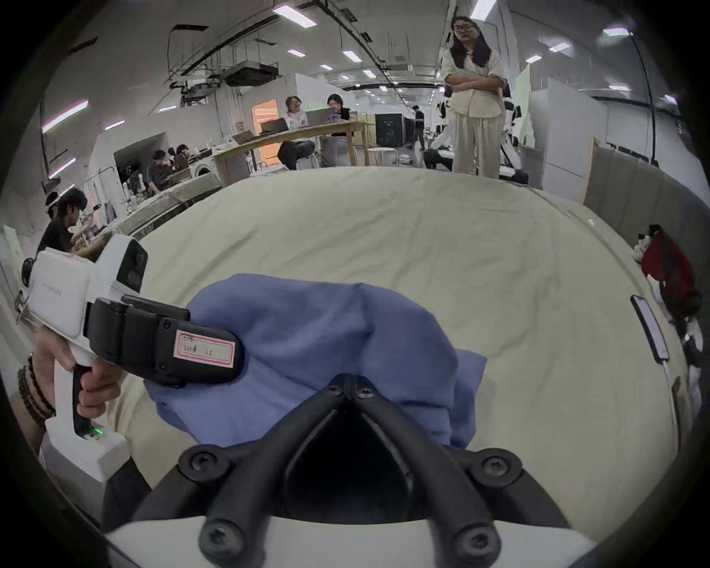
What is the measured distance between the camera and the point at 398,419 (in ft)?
0.215

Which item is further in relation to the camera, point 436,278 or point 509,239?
point 509,239

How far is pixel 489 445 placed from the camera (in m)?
0.103

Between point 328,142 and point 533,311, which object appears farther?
point 328,142

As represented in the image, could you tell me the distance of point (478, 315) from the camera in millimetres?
199

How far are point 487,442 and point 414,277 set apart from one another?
0.195m

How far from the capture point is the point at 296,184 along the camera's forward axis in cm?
71.7

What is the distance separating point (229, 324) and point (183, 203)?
2147 millimetres

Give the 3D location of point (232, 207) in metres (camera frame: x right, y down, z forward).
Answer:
(-0.418, -0.261, 0.606)

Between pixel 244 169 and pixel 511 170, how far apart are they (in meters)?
3.438

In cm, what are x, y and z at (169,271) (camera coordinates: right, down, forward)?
(-38.5, -2.5, 32.6)

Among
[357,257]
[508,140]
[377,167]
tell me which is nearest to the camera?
[357,257]

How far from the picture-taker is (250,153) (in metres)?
2.251

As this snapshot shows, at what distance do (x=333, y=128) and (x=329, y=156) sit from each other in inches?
30.49

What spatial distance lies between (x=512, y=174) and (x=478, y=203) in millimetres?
2397

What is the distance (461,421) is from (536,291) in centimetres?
22.5

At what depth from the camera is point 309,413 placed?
0.230 feet

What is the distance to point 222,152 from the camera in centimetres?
171.9

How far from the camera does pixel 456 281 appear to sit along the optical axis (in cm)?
24.2

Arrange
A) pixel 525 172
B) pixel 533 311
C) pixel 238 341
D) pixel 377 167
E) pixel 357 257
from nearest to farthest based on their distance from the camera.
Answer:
pixel 238 341 < pixel 533 311 < pixel 357 257 < pixel 377 167 < pixel 525 172

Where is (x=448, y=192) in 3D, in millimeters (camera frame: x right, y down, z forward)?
(268, -264, 531)

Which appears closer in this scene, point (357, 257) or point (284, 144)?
point (357, 257)

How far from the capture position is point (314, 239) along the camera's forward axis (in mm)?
347
